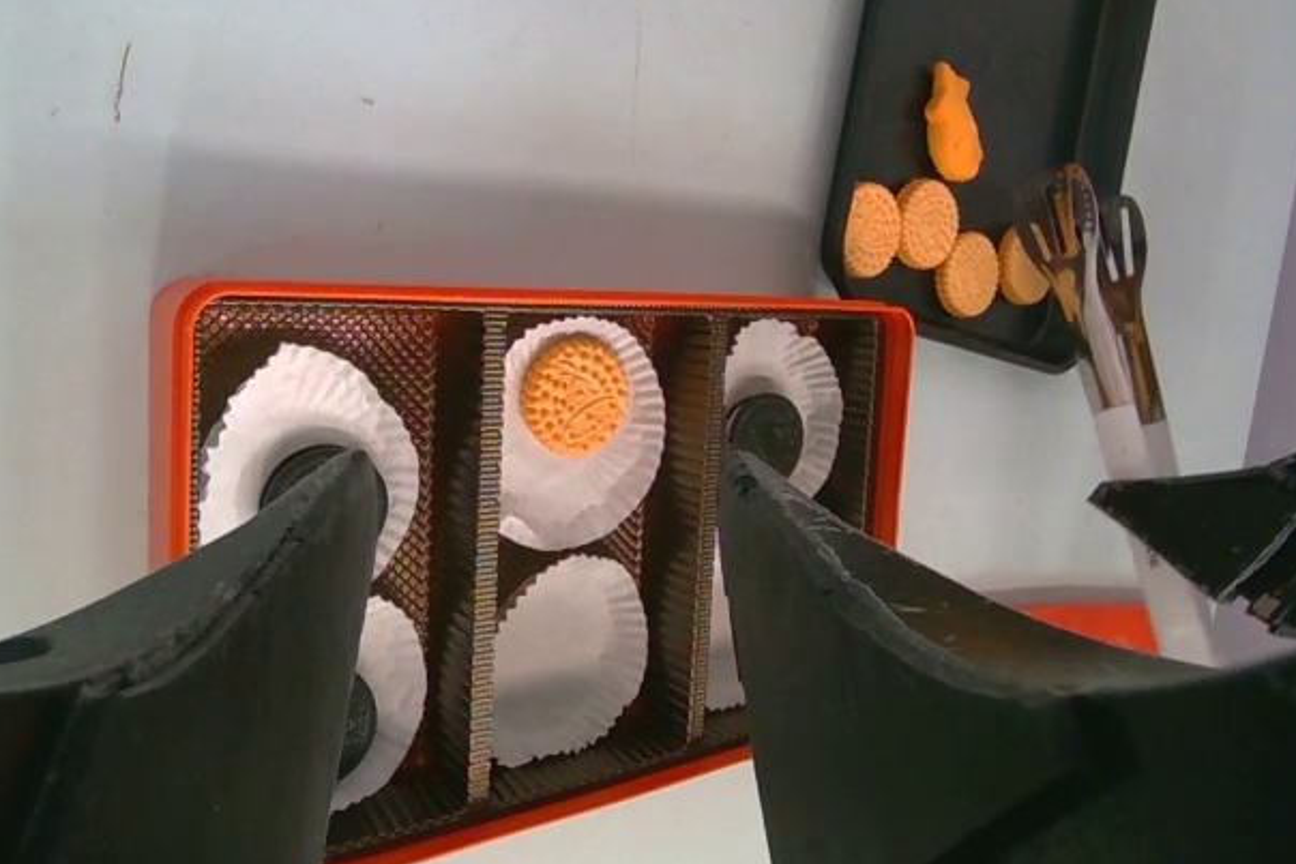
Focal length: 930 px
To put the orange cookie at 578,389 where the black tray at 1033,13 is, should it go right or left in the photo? Right
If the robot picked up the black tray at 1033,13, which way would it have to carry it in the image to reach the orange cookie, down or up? Down
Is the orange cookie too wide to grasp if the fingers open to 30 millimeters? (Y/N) Y
